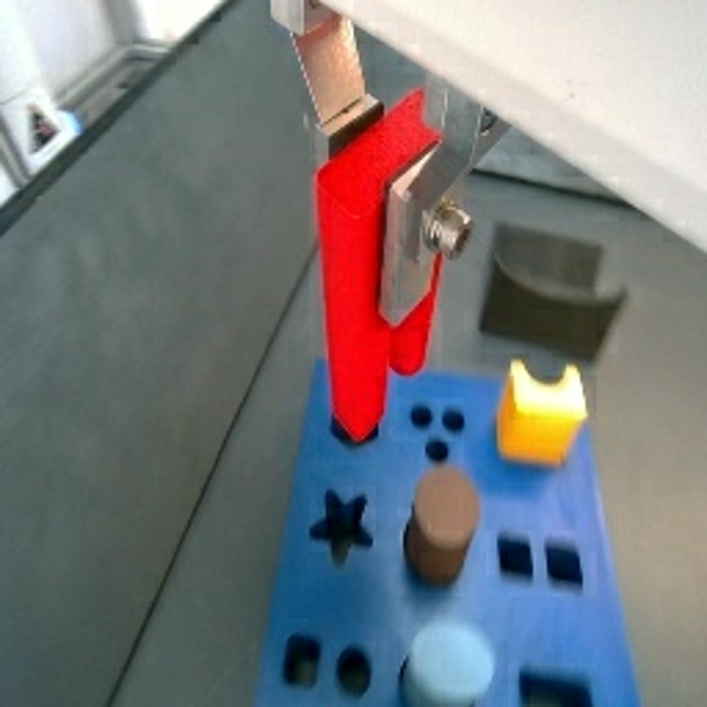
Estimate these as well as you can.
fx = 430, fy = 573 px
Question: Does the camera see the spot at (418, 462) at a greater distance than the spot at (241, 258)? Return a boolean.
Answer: False

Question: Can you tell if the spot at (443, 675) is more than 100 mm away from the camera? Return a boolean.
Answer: True

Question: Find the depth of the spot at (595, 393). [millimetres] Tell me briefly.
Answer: Depth: 424 mm.

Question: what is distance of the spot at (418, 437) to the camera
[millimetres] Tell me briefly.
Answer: Approximately 347 mm.

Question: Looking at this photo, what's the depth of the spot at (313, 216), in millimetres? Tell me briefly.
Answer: 539 mm from the camera.

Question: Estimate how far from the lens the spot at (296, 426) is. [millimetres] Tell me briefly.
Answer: 414 mm, roughly.

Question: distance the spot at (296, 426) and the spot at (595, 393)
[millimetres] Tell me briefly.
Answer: Best guess: 294 mm.

